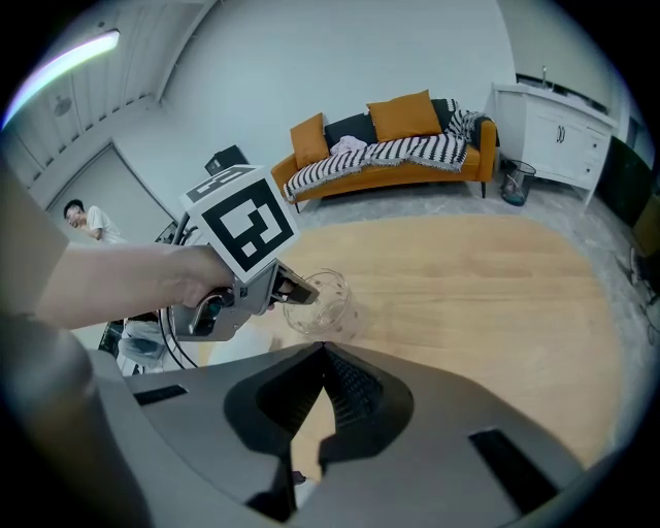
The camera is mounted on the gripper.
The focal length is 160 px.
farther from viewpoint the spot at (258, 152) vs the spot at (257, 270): the spot at (258, 152)
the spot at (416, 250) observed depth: 27.2 centimetres
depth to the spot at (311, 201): 167.9 centimetres
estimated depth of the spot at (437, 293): 21.0 centimetres
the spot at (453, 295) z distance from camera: 19.7 centimetres
